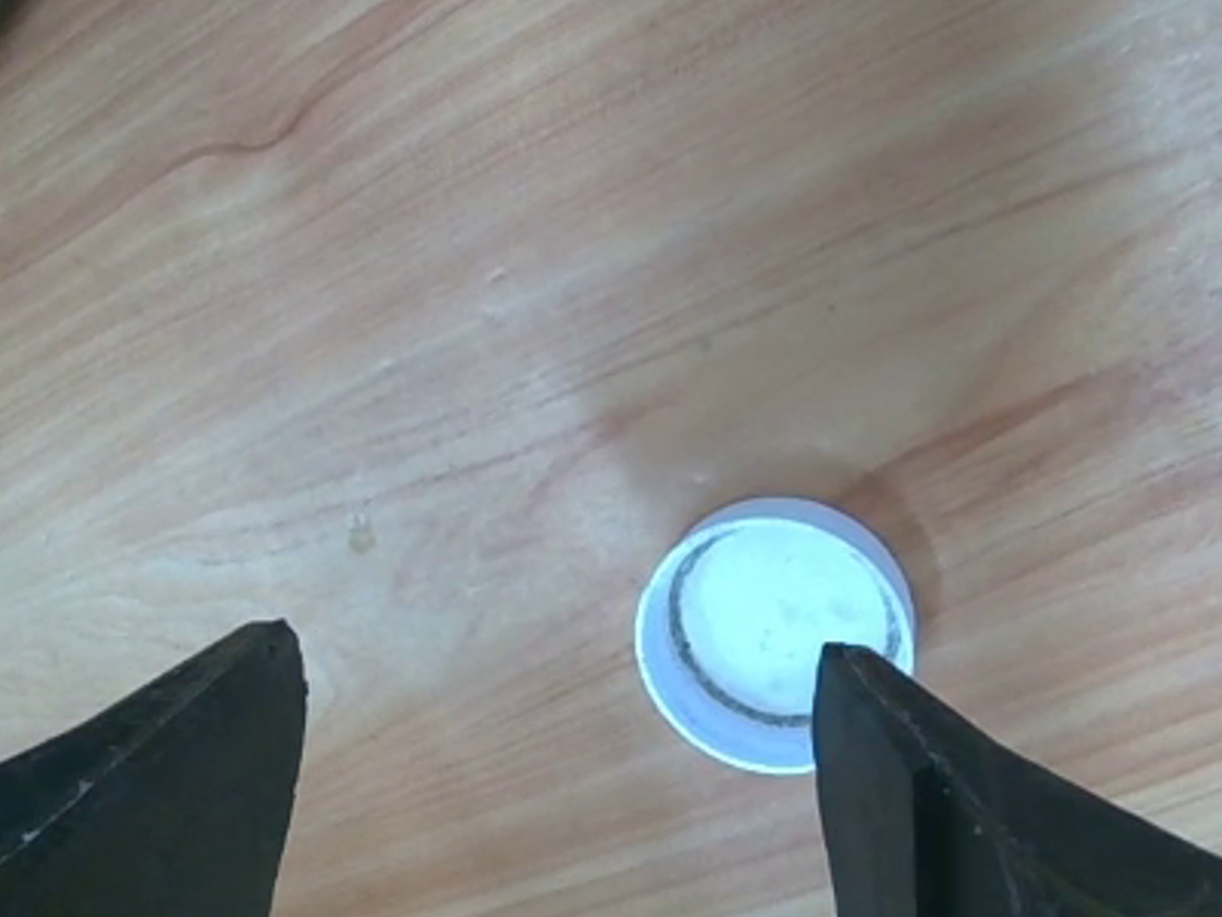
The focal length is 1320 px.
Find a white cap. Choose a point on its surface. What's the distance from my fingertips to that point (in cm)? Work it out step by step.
Where the fingertips would meet: pixel (551, 659), depth: about 14.9 cm
White cap: pixel (774, 585), depth: about 19.5 cm
Forward = object depth - fingertip depth = 19.5 - 14.9 = 4.6 cm
Right of the fingertips: about 3.1 cm
Down from the fingertips: about -0.5 cm
Total distance = sqrt(forward^2 + right^2 + down^2) = sqrt(4.6^2 + 3.1^2 + (-0.5)^2) = 5.6 cm
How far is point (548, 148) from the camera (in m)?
0.186
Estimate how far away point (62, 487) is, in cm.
23.0
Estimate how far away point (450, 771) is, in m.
0.225
